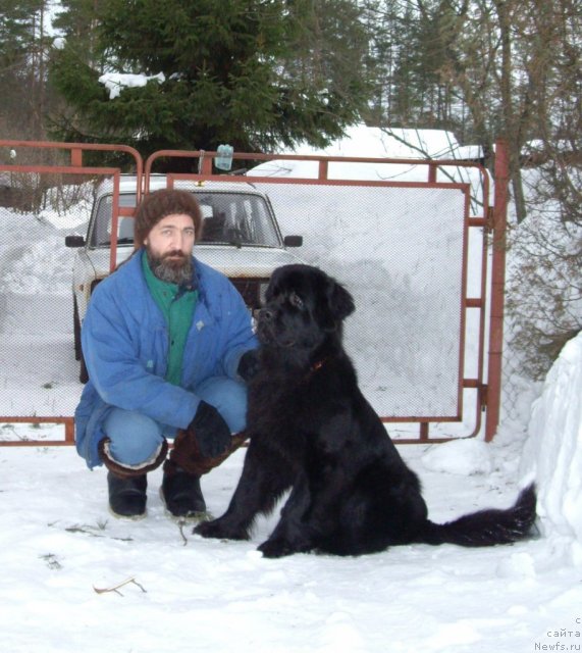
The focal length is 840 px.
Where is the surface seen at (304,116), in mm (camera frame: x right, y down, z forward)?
(175, -2762, 11141)

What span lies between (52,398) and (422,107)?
6.62m

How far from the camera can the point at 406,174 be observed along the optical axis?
423 inches

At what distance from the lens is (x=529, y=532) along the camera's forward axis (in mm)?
3363

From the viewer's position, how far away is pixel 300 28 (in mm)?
10867

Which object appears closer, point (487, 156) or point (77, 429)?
point (77, 429)

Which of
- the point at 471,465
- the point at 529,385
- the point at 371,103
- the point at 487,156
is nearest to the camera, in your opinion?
the point at 471,465

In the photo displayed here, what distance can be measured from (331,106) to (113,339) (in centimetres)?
818

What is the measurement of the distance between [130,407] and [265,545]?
0.82 m

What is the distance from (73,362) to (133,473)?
1.82 meters

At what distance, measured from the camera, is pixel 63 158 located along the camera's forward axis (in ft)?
50.5

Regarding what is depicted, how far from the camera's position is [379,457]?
3.50m

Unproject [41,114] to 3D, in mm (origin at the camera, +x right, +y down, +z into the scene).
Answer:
(-7487, -6341, 25328)

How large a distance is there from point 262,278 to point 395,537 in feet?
7.63

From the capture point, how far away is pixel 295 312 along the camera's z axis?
3445 mm

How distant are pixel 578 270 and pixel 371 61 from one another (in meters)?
6.78

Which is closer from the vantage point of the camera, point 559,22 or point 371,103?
point 559,22

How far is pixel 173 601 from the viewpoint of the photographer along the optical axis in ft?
9.11

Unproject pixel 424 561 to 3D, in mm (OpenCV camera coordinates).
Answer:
(516, 909, 3268)

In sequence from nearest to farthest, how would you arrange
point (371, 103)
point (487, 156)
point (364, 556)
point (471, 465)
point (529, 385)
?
1. point (364, 556)
2. point (471, 465)
3. point (529, 385)
4. point (487, 156)
5. point (371, 103)

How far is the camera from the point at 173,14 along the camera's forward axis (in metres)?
10.2

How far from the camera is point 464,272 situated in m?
5.32

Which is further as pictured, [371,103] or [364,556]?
[371,103]
